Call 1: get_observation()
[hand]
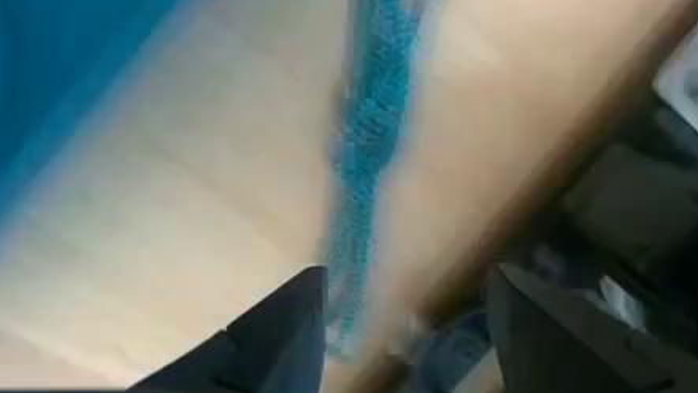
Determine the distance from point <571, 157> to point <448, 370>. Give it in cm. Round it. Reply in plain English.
Point <571, 157> and point <448, 370> are 9 cm apart.
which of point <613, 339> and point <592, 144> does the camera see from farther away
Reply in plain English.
Between point <592, 144> and point <613, 339>, the one that lies farther from the camera is point <592, 144>.
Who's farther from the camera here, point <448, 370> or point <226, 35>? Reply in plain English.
Of point <448, 370> and point <226, 35>, the one with the larger depth is point <448, 370>.
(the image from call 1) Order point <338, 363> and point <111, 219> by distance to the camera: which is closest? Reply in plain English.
In the depth comparison of point <338, 363> and point <111, 219>, the closer one is point <111, 219>.
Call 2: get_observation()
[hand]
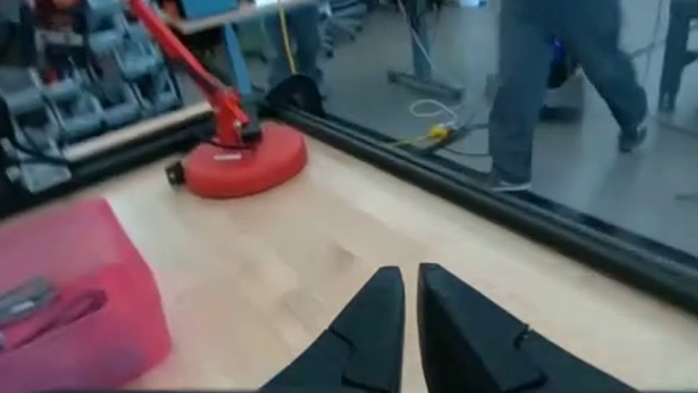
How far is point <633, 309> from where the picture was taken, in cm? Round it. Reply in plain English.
Judging by eye, point <633, 309> is 33 cm from the camera.
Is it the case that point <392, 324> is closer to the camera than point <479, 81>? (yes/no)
yes
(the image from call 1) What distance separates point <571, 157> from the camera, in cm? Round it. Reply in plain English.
The distance from the camera to point <571, 157> is 18 cm.
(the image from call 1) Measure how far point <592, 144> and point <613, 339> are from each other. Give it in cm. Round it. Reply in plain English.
Point <592, 144> and point <613, 339> sit about 12 cm from each other.
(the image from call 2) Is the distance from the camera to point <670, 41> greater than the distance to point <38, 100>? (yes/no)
yes
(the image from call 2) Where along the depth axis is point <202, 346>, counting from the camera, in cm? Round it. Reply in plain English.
The distance between the lens and point <202, 346> is 37 cm.
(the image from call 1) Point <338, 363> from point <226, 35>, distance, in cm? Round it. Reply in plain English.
The distance separating point <338, 363> and point <226, 35> is roughly 13 cm.
